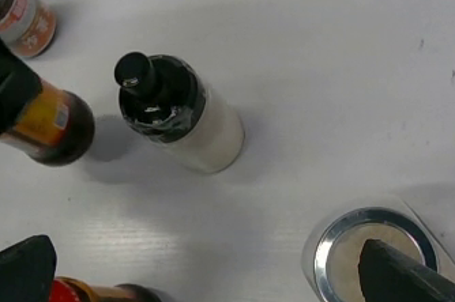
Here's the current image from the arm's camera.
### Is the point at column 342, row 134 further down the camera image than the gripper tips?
No.

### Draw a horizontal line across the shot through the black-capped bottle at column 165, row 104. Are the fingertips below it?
Yes.

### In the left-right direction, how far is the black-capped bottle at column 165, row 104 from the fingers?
Estimate: 3.4 cm to the left.

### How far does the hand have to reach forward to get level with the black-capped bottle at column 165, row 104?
18.3 cm in the pointing direction.

